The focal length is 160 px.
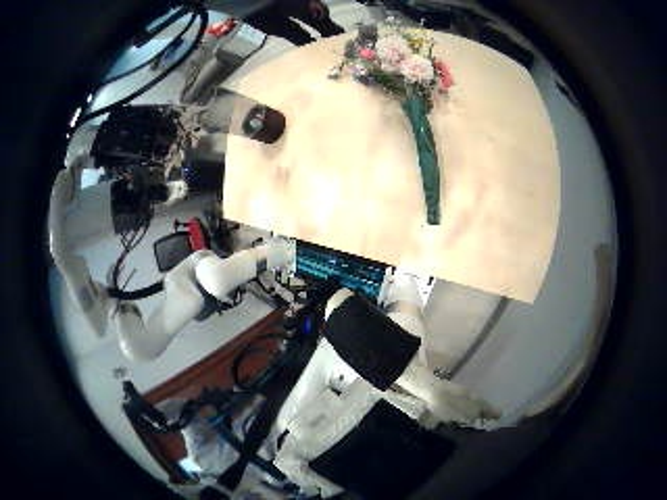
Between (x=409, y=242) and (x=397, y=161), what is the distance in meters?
0.190

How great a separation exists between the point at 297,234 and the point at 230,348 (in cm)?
144.4

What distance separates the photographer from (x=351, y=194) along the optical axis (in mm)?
384

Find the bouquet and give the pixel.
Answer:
(397, 59)

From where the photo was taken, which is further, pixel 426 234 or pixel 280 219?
pixel 280 219

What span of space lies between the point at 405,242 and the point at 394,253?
1.43 inches

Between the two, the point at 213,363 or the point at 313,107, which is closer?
the point at 313,107

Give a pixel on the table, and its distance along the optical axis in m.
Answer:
(344, 188), 0.387 m

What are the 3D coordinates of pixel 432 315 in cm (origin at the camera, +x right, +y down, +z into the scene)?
(79.8, 53.1, 101.1)

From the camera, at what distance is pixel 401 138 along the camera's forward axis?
29.3cm

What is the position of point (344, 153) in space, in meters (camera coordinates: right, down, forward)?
(0.041, -0.238, 0.363)

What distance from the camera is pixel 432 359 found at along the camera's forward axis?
3.513 ft

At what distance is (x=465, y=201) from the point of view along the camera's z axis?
26.2 centimetres

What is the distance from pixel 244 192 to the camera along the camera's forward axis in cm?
57.9

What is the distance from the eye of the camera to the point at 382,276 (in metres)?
0.438

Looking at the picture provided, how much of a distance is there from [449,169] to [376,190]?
17.4 centimetres

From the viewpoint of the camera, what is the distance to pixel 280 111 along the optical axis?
0.414m

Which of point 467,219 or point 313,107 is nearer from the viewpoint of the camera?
point 467,219

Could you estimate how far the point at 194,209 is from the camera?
1975mm
